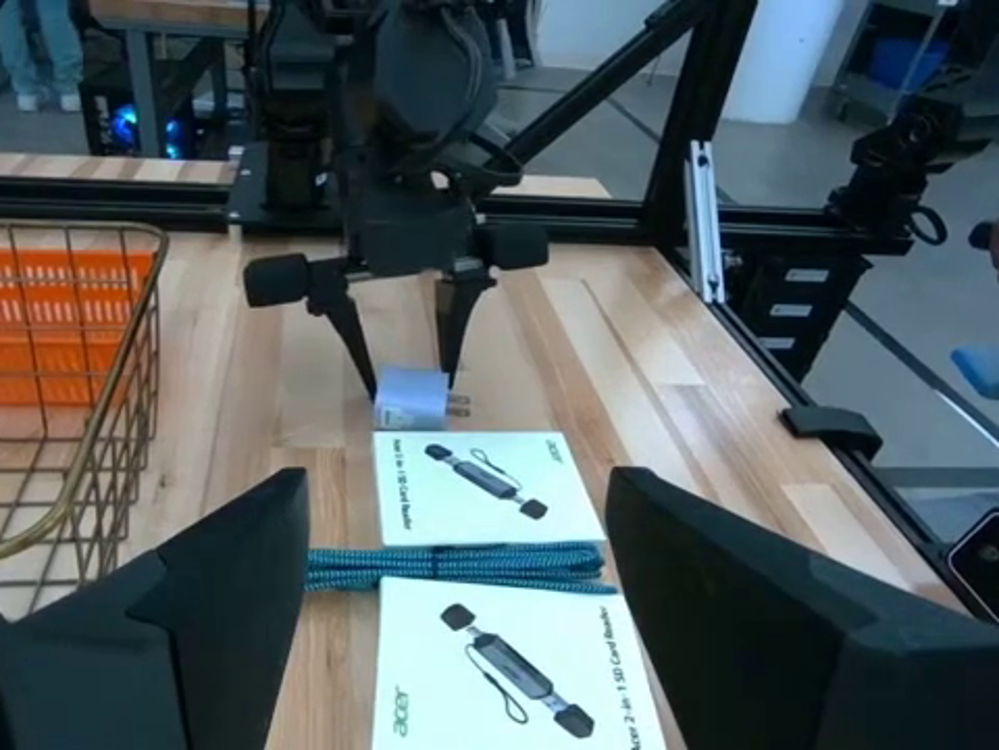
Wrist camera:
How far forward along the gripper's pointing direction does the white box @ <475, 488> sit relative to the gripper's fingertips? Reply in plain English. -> In the pointing direction, the distance still to close between the jaws and the white box @ <475, 488> is 0.23 m.
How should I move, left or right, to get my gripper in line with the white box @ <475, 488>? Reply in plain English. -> Relative to the gripper, the white box @ <475, 488> is on the right.
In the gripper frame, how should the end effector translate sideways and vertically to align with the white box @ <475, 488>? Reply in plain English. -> In the gripper frame, pointing the fingers straight at the white box @ <475, 488> calls for a shift of 0.03 m to the right and 0.13 m down.
